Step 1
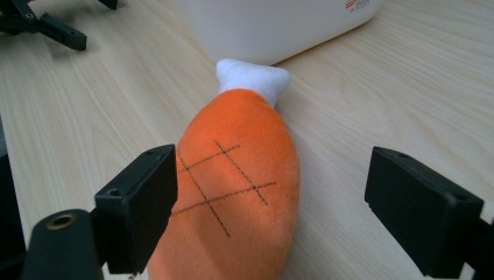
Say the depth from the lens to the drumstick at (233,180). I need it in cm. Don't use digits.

Twelve centimetres

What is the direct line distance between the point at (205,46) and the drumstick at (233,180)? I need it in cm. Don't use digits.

Twelve centimetres

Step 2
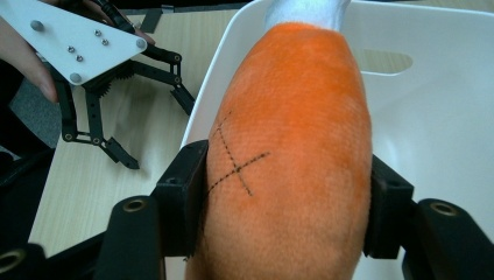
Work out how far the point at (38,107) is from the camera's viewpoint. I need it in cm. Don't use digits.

One hundred eleven centimetres

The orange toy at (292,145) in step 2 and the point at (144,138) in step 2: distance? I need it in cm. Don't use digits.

Twenty-six centimetres

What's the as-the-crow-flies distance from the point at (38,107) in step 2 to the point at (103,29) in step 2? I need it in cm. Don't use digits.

One hundred twenty-five centimetres

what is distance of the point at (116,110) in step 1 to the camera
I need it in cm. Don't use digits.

Twenty-two centimetres

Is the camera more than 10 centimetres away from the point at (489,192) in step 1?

Yes

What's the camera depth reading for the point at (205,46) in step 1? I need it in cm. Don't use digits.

Twenty centimetres

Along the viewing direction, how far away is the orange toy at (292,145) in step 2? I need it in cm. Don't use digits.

Seven centimetres

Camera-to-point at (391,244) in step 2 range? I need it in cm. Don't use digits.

Seven centimetres

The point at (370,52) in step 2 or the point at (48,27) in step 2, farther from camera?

The point at (370,52) in step 2

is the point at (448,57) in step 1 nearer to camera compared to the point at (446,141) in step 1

No

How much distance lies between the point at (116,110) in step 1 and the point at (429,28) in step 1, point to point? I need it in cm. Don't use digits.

Twenty-eight centimetres

